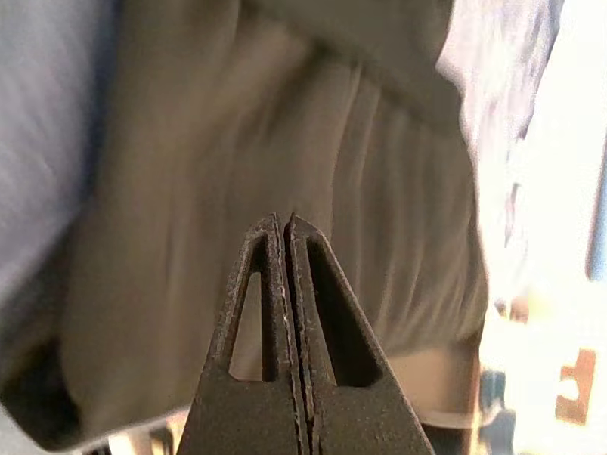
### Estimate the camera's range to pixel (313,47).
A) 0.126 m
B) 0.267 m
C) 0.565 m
B

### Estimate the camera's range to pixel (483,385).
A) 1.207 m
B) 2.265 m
A

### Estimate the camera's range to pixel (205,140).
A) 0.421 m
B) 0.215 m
B

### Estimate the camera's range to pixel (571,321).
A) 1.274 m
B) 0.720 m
A

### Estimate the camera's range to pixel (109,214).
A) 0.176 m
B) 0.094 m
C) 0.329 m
A

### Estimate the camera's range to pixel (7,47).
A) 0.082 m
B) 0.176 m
B

